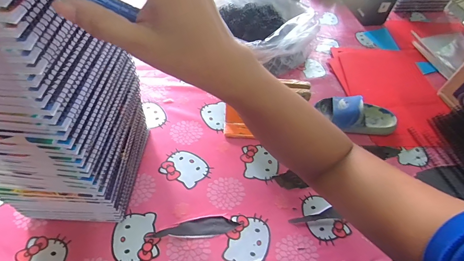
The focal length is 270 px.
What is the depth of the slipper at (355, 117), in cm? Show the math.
Edges: (315, 108), (395, 115)
Physical size across the view ≈ 17.2 cm
Apparent size = √((395 - 315)² + (115 - 108)²) = 80 px
Depth = focal length × physical size / apparent size = 270 × 17.2 / 80 = 58.0 cm
